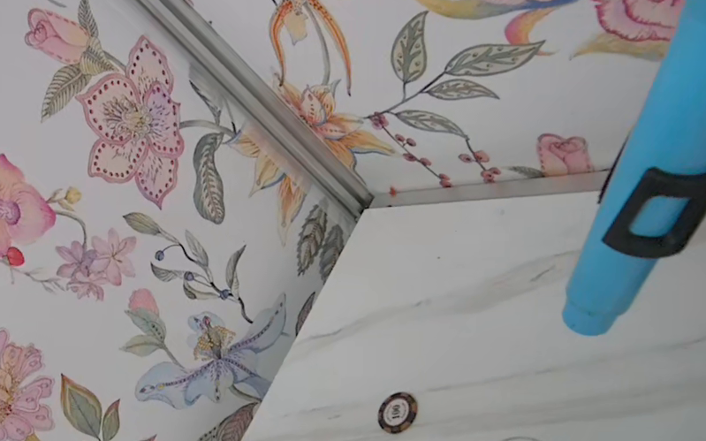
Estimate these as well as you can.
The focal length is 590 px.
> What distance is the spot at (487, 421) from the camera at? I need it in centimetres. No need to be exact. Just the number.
54
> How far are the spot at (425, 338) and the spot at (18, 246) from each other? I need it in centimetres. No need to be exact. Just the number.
44
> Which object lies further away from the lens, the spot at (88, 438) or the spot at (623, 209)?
spot at (88, 438)
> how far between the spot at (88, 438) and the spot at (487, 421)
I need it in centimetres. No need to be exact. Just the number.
44
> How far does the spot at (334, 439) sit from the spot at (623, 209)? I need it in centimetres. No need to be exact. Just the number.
38
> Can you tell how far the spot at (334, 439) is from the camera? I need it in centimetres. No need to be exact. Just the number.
62
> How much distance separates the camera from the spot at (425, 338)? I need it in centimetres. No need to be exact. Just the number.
64
